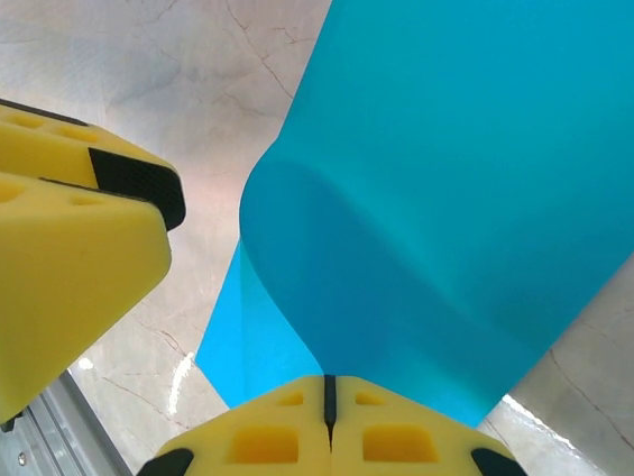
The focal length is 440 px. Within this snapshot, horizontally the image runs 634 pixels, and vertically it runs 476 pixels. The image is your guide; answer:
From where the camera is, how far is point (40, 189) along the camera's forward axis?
3.06 inches

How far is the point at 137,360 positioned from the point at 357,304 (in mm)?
142

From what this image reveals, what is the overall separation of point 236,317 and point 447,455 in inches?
4.49

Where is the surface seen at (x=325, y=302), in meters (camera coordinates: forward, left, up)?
(0.135, -0.003, -0.020)

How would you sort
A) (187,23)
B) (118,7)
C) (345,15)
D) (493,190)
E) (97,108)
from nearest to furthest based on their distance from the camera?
(493,190) → (345,15) → (187,23) → (118,7) → (97,108)

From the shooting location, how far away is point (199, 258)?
0.580 ft

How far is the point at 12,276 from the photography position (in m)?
0.067

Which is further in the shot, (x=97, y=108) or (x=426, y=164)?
(x=97, y=108)

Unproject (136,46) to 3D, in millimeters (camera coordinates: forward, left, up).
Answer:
(194, 80, 85)

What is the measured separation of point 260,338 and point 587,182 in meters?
0.112

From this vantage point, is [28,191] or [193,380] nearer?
[28,191]

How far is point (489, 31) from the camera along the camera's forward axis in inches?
3.81

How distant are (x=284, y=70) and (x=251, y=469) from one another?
0.379ft

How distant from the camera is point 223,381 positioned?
173 millimetres

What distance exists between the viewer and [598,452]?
0.090 meters

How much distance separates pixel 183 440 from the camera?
6.6 cm

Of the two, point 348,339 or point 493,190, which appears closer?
point 493,190

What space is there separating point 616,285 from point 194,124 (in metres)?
0.147

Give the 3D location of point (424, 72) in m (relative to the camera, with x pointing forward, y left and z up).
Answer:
(0.108, -0.027, 0.041)

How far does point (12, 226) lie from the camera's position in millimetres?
66

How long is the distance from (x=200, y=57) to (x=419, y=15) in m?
0.091

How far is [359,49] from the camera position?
0.392ft

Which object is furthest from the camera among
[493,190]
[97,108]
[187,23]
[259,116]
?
[97,108]
